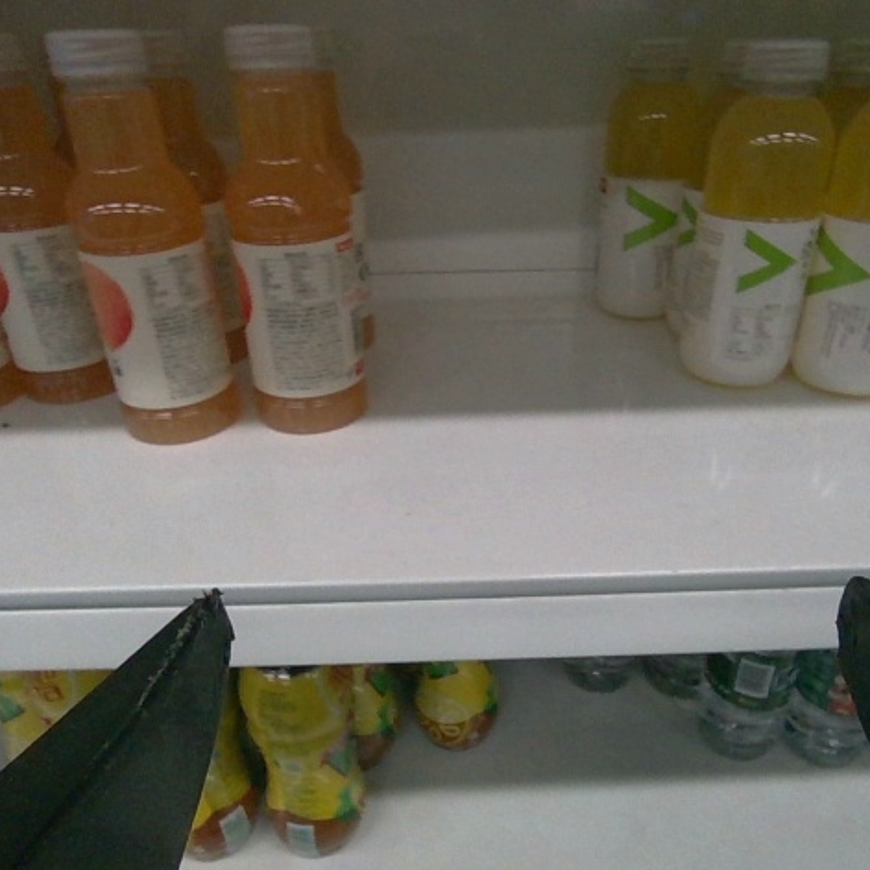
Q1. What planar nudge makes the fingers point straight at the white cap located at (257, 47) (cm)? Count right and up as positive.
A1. (-9.7, 6.5)

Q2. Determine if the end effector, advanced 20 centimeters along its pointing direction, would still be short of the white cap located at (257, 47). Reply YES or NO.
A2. YES

